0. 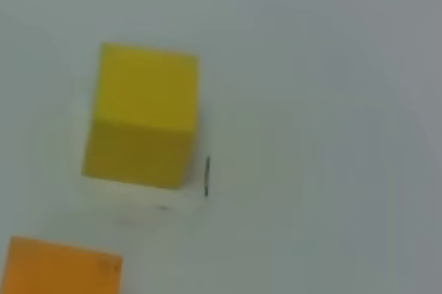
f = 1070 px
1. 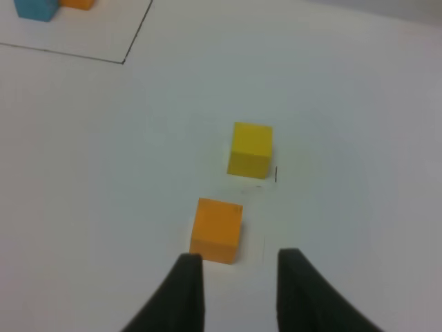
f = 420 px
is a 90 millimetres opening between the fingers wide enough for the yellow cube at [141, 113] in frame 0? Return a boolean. True
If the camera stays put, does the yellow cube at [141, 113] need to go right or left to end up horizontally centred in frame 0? Right.
